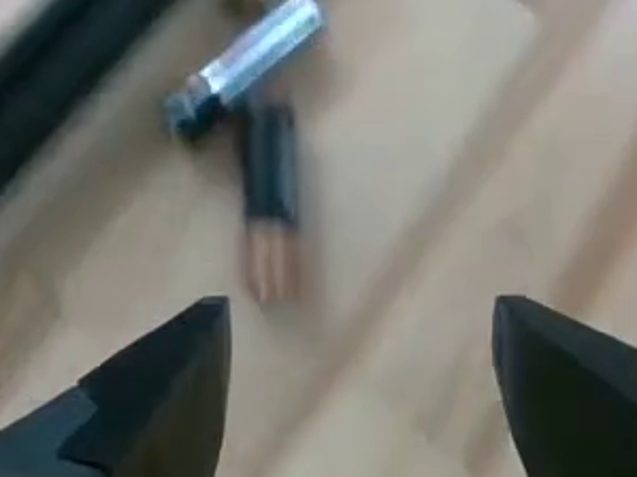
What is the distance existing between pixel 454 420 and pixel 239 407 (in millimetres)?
55

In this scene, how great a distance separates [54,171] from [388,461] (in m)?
0.11

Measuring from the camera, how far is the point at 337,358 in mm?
178

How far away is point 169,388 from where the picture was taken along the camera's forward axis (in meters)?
0.07

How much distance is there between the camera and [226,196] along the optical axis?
179 mm

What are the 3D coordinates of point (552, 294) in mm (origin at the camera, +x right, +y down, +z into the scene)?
(63, 15, 188)

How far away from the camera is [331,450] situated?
0.17 m

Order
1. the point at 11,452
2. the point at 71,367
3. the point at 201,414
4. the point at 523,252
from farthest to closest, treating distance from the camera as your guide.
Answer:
the point at 523,252, the point at 71,367, the point at 201,414, the point at 11,452

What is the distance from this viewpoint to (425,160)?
188 millimetres

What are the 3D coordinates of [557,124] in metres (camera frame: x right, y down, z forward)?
(0.068, -0.032, 0.195)

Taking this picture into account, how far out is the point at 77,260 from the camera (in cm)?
17.2

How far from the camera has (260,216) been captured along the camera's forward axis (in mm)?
171

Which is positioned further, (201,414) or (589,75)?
(589,75)

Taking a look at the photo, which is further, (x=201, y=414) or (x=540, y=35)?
(x=540, y=35)

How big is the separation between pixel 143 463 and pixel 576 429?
1.96 inches

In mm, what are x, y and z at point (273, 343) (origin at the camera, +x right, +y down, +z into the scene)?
(-11, 27, 176)

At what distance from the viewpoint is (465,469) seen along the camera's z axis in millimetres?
179

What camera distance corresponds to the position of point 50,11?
0.544 feet

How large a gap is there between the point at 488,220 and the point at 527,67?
0.05 m

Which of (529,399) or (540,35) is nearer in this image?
(529,399)

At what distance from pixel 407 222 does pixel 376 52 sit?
0.05 metres

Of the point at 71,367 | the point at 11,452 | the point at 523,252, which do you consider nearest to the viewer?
the point at 11,452

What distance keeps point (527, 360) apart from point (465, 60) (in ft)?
0.40
